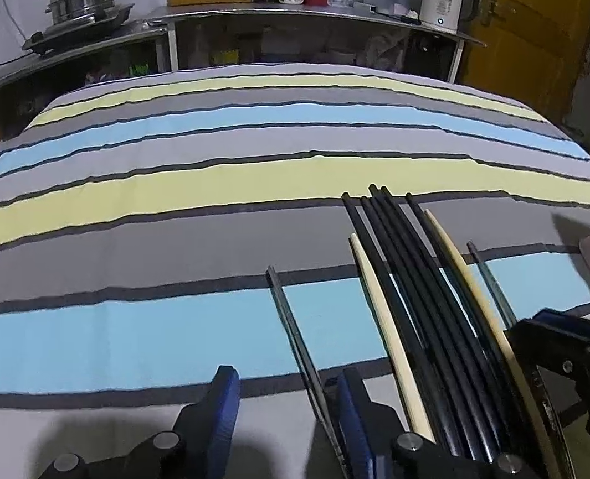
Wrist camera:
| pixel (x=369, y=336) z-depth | 137 mm. |
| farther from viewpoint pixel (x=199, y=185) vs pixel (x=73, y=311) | Pixel (x=199, y=185). |
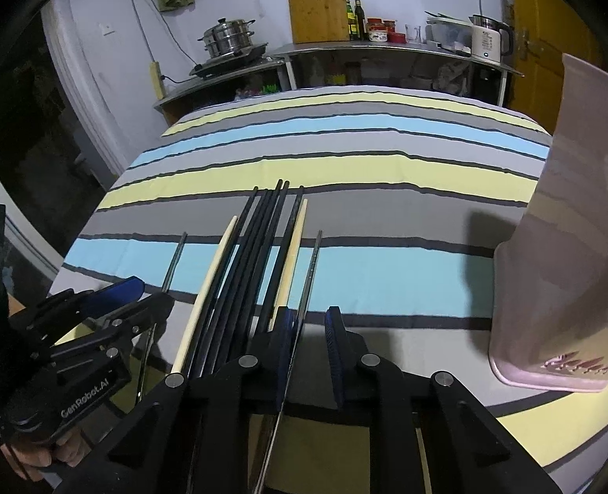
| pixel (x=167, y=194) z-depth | 238 mm. |
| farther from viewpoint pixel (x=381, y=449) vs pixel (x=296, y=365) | Pixel (x=296, y=365). |
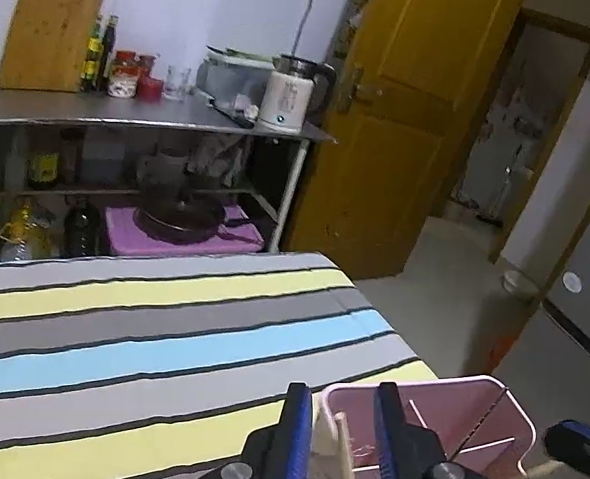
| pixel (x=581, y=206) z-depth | 2277 mm. |
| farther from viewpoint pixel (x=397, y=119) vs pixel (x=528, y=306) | Pixel (x=528, y=306). |
